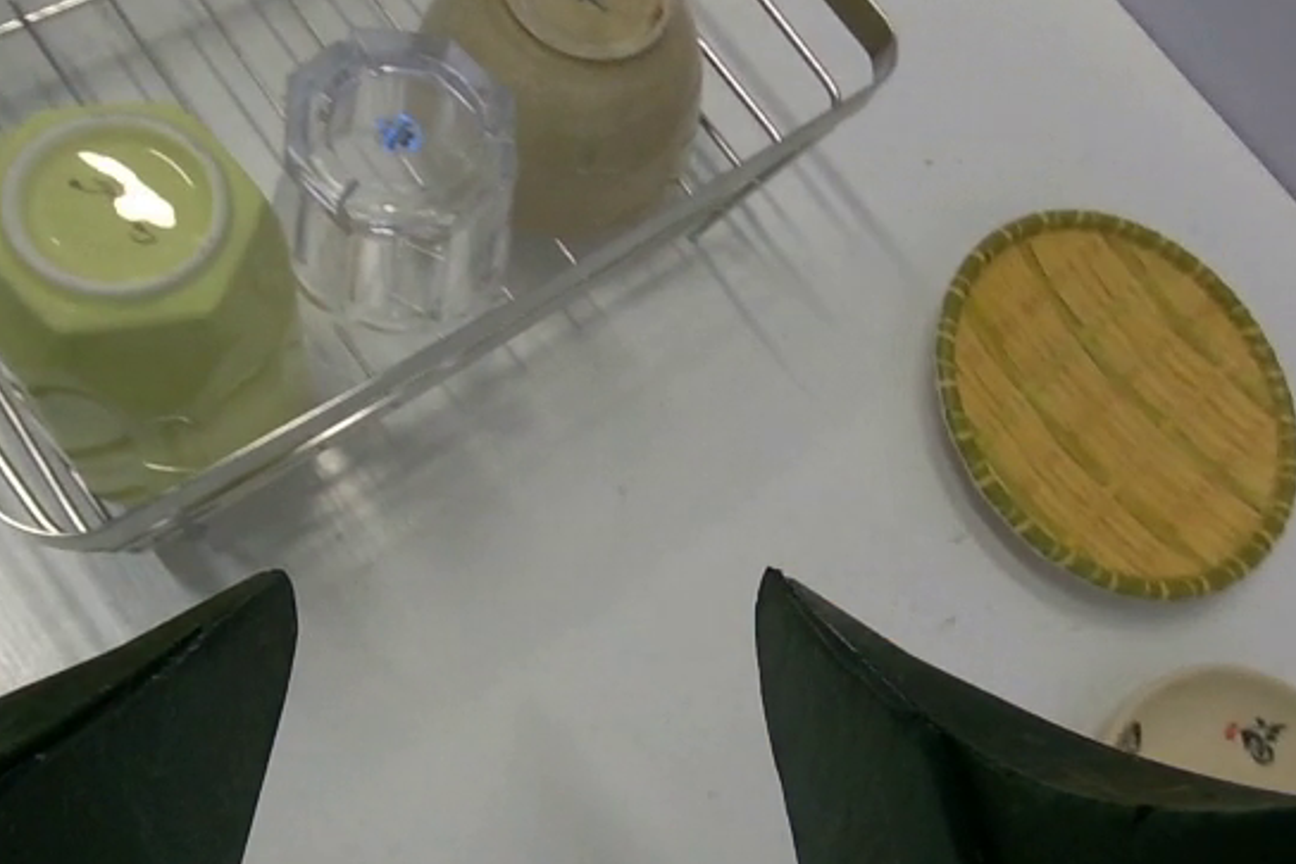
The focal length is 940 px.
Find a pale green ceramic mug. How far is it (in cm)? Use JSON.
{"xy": [132, 270], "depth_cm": 20.6}
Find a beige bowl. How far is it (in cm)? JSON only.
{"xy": [575, 20], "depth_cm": 31.2}
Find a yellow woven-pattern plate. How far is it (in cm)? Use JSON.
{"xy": [1111, 384], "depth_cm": 42.0}
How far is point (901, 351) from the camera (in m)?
0.411
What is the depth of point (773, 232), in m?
0.415
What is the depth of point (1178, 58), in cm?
49.8
